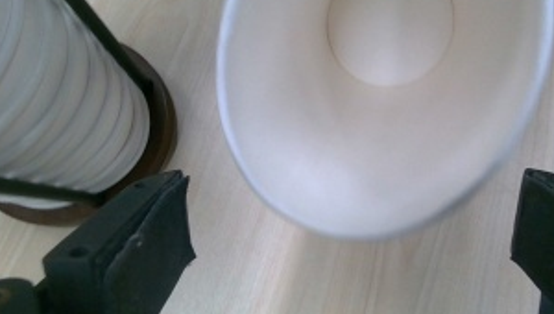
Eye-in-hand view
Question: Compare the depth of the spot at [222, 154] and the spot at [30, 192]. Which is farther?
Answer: the spot at [222, 154]

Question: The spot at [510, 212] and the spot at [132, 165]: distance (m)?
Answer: 0.203 m

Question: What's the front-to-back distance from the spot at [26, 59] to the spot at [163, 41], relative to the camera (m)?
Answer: 0.116 m

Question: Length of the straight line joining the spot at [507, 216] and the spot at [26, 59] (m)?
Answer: 0.225 m

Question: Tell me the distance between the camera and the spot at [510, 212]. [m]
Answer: 0.206 m

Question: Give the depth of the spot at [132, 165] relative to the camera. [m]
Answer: 0.212 m

